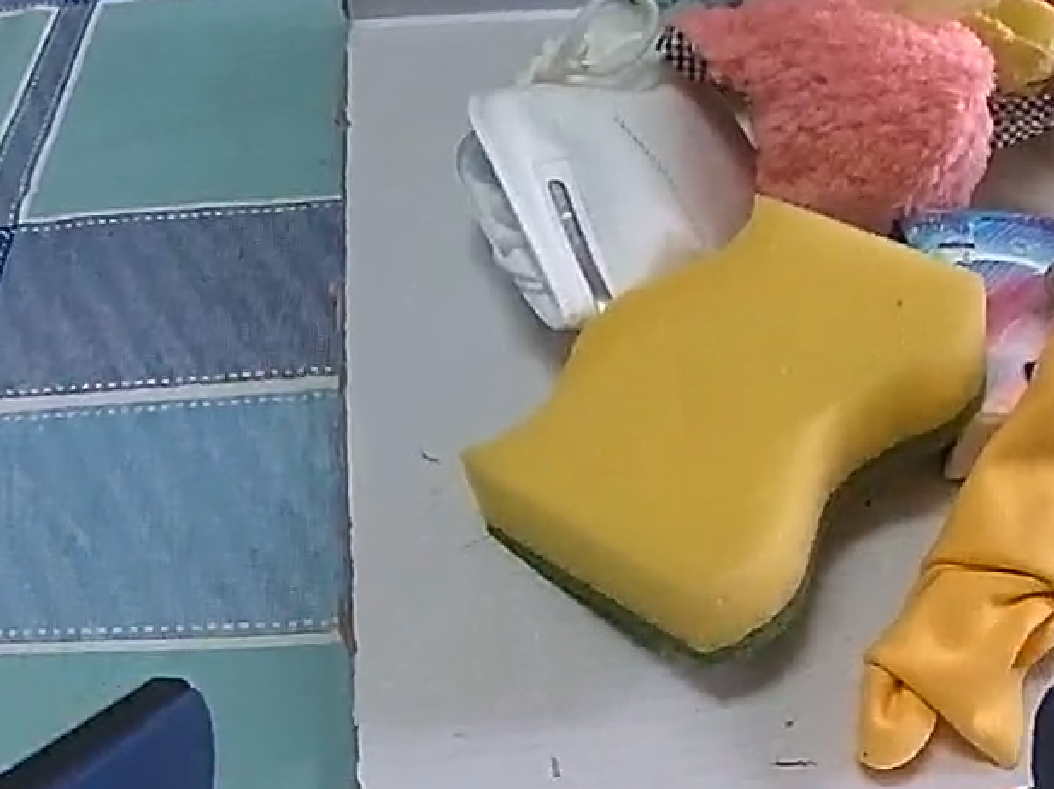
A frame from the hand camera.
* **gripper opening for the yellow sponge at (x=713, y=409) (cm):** 5.7
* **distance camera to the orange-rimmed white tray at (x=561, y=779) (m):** 0.221
